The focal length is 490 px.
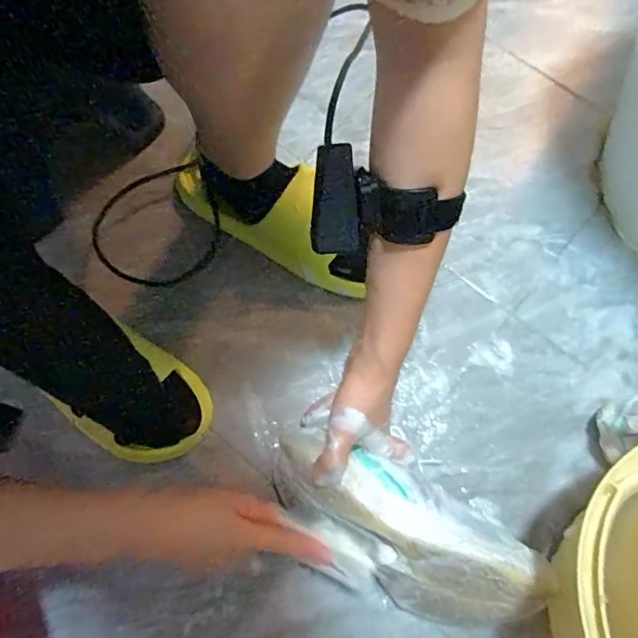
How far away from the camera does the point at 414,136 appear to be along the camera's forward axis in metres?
0.303

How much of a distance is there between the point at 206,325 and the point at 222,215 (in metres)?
0.120

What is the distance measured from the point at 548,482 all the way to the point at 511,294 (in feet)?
0.664

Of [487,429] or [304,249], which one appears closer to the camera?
[487,429]

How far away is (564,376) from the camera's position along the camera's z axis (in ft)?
1.629

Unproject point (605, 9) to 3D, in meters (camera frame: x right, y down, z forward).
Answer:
(0.372, -0.395, 0.666)

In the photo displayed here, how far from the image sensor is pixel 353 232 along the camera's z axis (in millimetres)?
347

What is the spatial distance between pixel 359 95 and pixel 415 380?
1.199ft

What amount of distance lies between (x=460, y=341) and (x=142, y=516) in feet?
1.203

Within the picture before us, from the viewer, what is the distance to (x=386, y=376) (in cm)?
37.5

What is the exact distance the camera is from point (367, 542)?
39.1 centimetres

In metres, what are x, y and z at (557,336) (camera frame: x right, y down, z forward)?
(0.256, 0.020, 0.512)

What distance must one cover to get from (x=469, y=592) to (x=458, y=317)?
27.5 cm

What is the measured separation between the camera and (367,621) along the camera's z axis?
1.354 ft

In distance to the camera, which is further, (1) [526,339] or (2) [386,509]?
(1) [526,339]

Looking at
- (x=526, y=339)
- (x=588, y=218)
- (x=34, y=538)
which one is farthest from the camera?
(x=588, y=218)

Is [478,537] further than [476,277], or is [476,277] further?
[476,277]

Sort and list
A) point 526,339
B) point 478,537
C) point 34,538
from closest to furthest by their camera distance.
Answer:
point 478,537 → point 34,538 → point 526,339

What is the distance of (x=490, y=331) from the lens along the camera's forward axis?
51.6 cm

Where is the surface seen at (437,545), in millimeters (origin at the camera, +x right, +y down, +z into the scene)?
(94, 178, 362)

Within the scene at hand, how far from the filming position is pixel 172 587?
43.7 cm

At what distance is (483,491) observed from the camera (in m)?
0.450

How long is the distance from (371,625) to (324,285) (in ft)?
1.099
